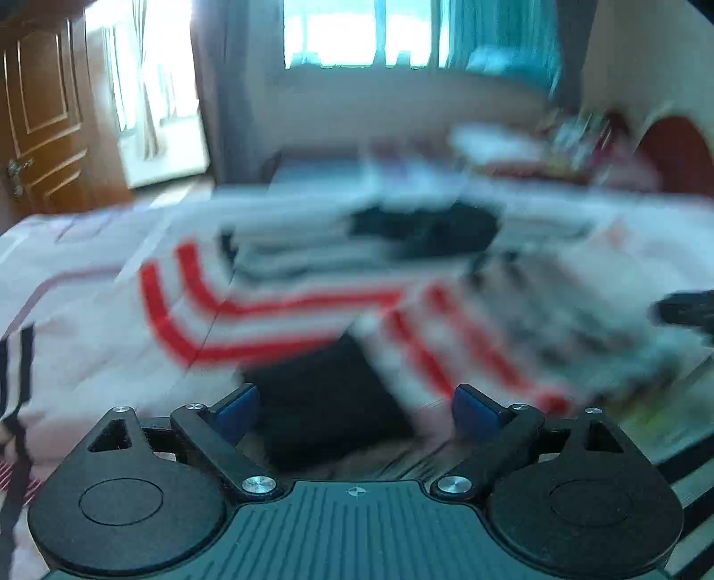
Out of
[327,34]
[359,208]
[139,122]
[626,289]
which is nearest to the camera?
[626,289]

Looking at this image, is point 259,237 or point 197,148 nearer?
point 259,237

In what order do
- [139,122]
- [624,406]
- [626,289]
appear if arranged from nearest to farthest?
[624,406] < [626,289] < [139,122]

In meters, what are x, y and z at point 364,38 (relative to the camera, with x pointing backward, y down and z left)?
(-1.324, -1.407, -0.033)

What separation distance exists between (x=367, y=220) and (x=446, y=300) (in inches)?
4.39

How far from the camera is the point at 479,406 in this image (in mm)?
105

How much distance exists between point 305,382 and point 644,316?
236 mm

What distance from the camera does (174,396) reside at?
5.60 inches

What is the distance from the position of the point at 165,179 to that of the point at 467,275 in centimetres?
341.2

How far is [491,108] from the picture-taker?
4.841 ft

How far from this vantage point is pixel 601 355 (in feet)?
0.514

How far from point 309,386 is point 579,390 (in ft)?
0.457

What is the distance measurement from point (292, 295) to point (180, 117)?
3.411 m

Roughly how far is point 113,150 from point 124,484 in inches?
89.72

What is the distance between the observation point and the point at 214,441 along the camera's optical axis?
76 mm

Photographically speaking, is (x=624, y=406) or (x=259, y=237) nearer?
(x=624, y=406)

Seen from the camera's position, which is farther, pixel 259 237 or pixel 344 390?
pixel 259 237

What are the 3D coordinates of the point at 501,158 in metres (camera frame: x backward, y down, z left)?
(-1.018, -0.523, -0.508)

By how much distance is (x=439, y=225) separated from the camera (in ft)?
0.877

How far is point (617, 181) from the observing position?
991mm

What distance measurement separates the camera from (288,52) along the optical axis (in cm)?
124.9

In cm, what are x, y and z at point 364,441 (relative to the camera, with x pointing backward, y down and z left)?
(-14.0, 6.0, -0.3)

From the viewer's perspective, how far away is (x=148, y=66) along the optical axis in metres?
2.090
